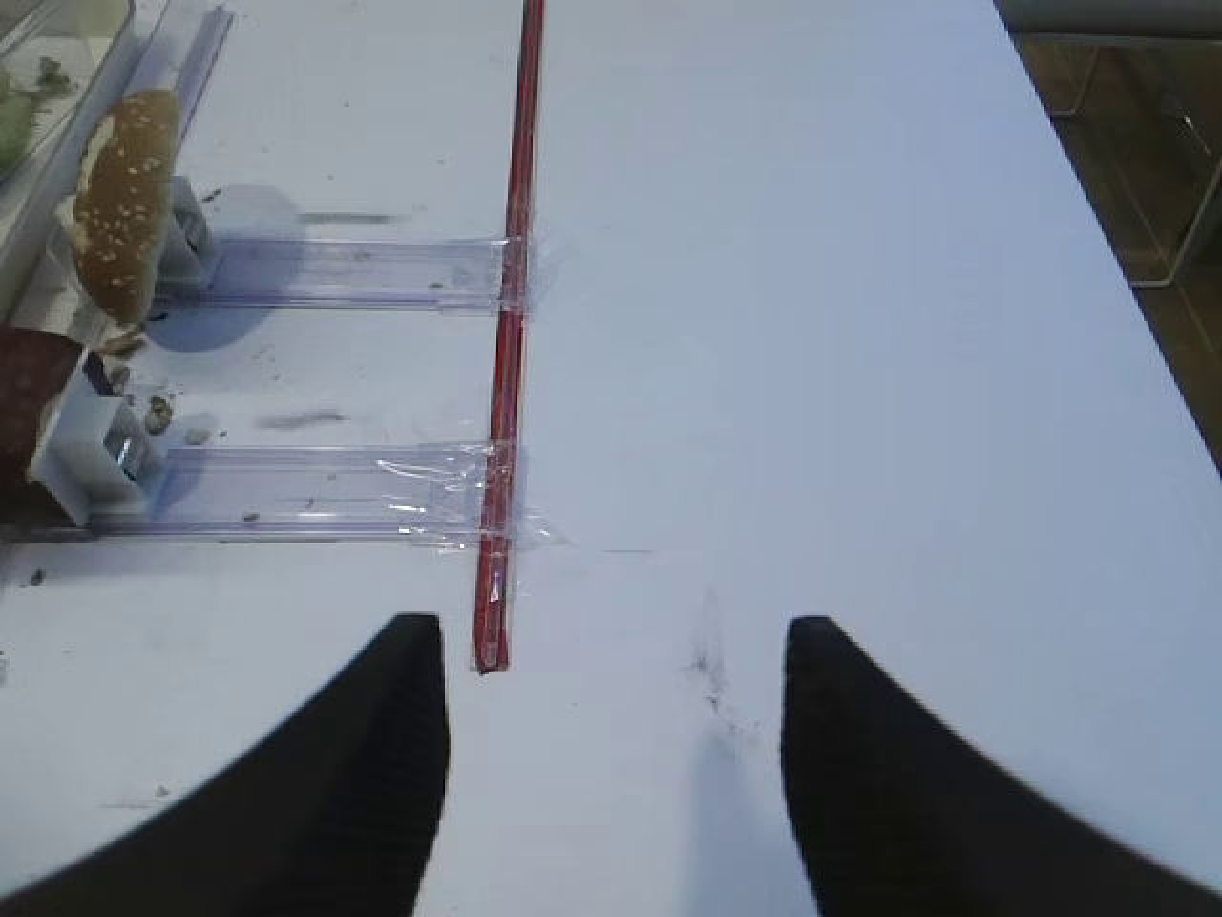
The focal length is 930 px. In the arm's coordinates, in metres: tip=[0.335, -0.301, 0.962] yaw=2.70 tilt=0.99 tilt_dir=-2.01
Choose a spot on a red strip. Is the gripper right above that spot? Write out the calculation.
Red strip: pixel (508, 344)
Going straight down, the gripper lands at: (610, 903)
Offset right in the picture ≈ -0.041 m
Offset up in the picture ≈ 0.204 m
Picture right, in the arm's axes = (cos(yaw), sin(yaw)) = (cos(2.70), sin(2.70)) = (-0.904, 0.427)
Picture up, in the arm's axes = (-sin(yaw), cos(yaw)) = (-0.427, -0.904)
Move = offset right × picture right + offset up × picture up = -0.041 × (-0.904, 0.427) + 0.204 × (-0.427, -0.904) = (-0.050, -0.202) m
Goal = tip + move = (0.335, -0.301) + (-0.050, -0.202) = (0.285, -0.503) m
Distance to move = √((-0.050)² + (-0.202)²) = 0.208 m
Lined up (within 0.02 m)? 0.208 ≥ 0.02, so no
